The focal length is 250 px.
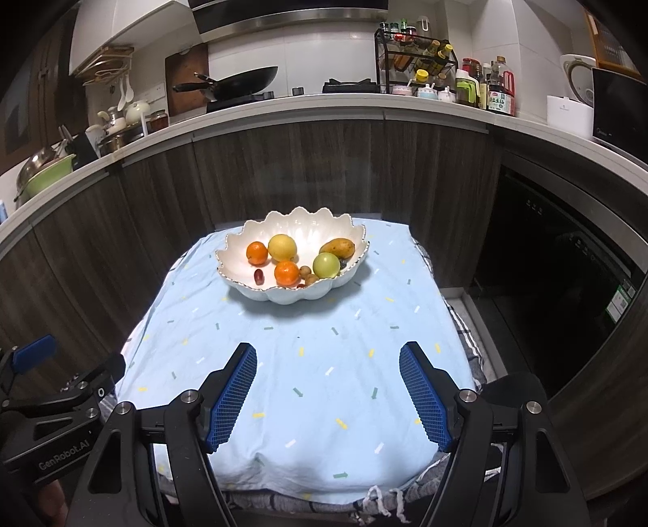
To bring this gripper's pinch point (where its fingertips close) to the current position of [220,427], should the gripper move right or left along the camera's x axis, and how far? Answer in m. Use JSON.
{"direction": "left", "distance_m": 0.038}

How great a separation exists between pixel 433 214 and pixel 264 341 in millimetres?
704

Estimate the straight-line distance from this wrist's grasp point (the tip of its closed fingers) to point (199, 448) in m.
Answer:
0.087

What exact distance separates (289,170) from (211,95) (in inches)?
20.90

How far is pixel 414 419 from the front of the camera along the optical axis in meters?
0.245

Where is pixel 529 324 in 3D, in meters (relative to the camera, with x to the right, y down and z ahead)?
(0.617, 0.137, 0.568)

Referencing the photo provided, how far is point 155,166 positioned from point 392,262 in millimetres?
832

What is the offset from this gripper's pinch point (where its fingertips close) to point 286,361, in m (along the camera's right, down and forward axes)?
(-0.057, 0.076, 0.197)

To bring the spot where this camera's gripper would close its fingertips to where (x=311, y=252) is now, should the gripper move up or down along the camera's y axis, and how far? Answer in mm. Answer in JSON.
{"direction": "up", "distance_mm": 94}

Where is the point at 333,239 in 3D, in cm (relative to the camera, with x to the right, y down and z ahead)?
(1.3, -7.8, 48.6)

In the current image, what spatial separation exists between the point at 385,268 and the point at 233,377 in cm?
41.7

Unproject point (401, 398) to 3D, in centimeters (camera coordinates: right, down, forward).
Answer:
(9.0, 14.4, 26.8)

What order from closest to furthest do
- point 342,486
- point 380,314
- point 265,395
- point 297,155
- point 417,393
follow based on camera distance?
point 417,393, point 342,486, point 265,395, point 380,314, point 297,155

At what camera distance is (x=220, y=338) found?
361 millimetres

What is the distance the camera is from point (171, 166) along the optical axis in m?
0.663

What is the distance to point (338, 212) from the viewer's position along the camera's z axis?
0.794m

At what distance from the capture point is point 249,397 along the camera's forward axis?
0.920 feet

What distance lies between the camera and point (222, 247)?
577 mm

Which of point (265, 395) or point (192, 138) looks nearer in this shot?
point (265, 395)

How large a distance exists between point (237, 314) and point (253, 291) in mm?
72

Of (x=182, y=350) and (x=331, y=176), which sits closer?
(x=182, y=350)

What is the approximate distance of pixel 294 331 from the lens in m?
0.369

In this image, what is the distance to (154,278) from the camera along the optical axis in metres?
0.942

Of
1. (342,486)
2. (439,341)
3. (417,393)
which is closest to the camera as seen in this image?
(417,393)

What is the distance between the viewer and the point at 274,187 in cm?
73.9

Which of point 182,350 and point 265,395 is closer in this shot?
point 265,395

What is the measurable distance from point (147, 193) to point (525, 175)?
126.0 centimetres
